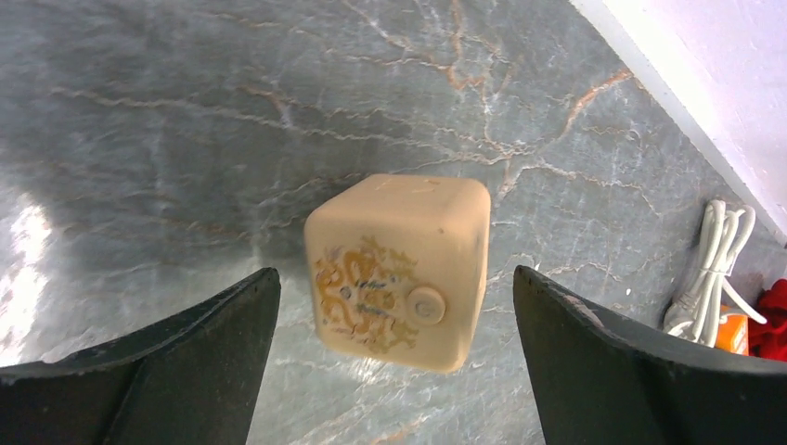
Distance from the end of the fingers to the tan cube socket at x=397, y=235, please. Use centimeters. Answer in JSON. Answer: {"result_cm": 3}
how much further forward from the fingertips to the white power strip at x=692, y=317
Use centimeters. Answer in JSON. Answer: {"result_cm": 11}
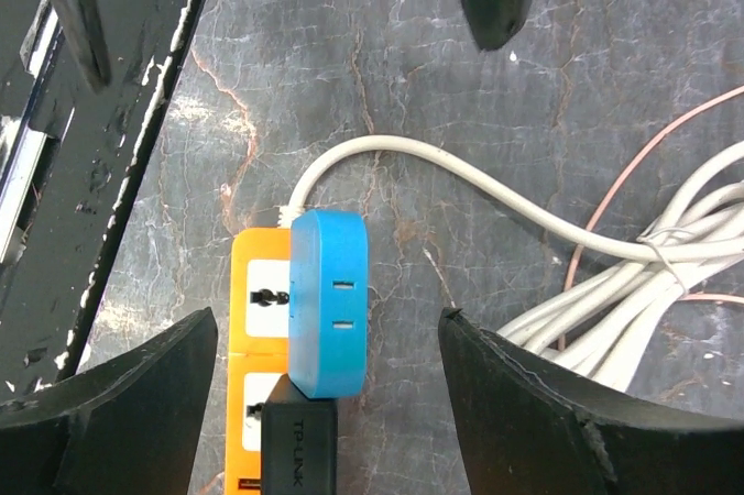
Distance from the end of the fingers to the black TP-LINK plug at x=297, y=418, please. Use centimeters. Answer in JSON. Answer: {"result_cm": 4}
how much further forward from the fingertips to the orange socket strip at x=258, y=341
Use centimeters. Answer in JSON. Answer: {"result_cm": 2}
